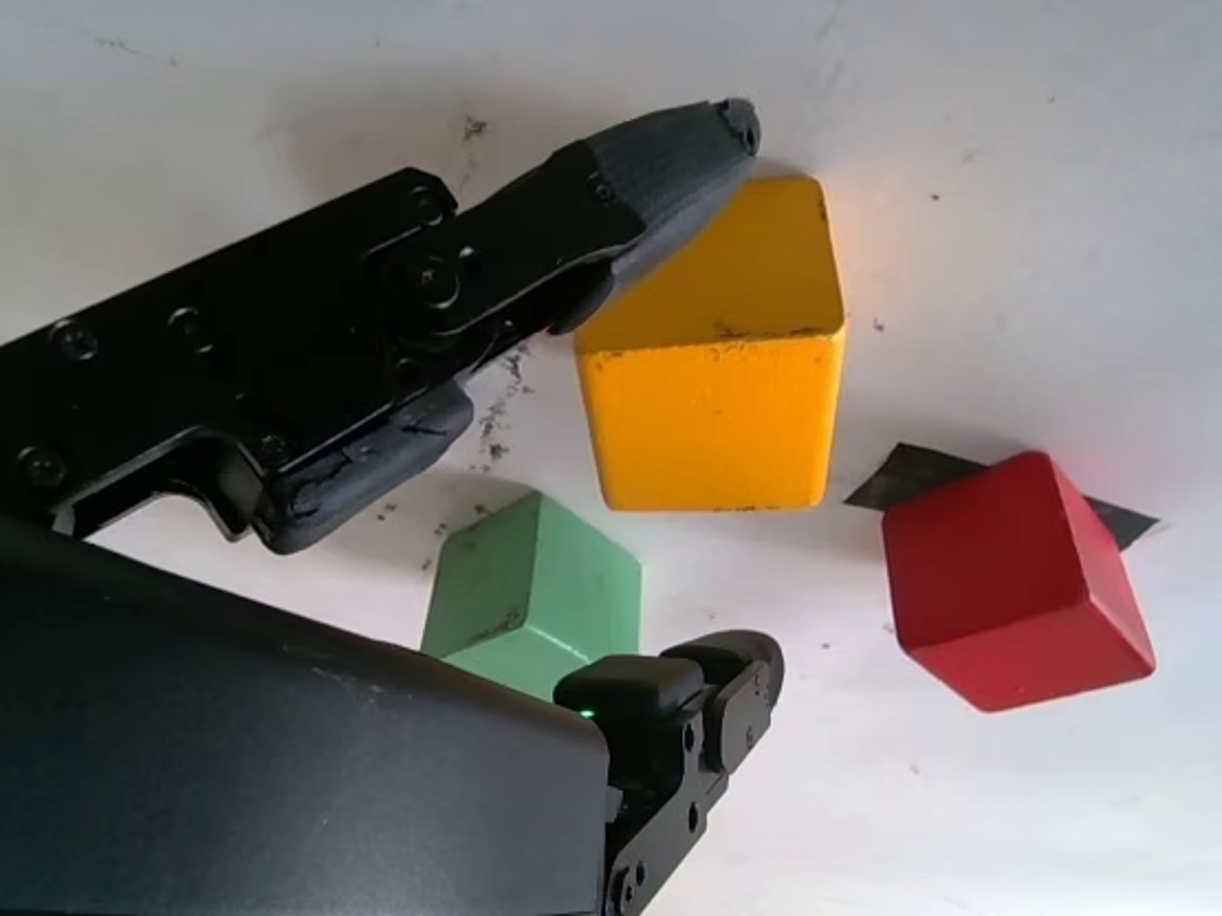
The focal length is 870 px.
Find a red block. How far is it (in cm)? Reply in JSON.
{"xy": [1011, 582], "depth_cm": 21.2}
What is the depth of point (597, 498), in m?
0.27
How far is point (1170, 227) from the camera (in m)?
0.17
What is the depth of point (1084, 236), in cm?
17.7
